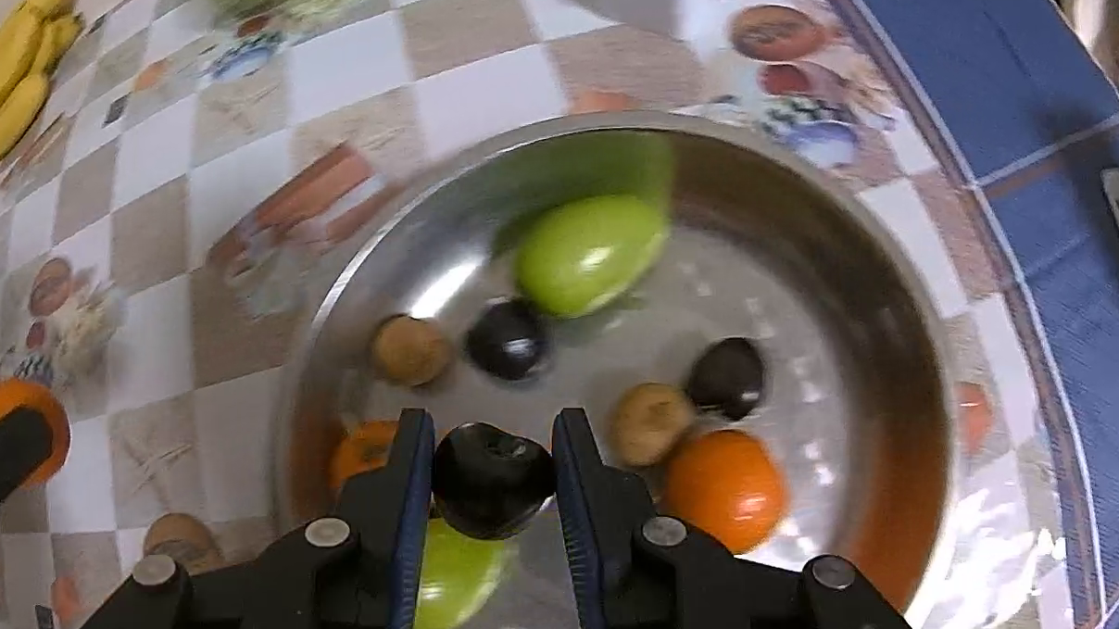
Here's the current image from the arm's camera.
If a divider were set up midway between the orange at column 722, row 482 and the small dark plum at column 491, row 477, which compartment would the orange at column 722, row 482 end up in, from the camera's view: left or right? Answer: Right.
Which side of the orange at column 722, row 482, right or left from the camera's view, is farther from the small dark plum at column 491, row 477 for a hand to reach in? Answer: Right.
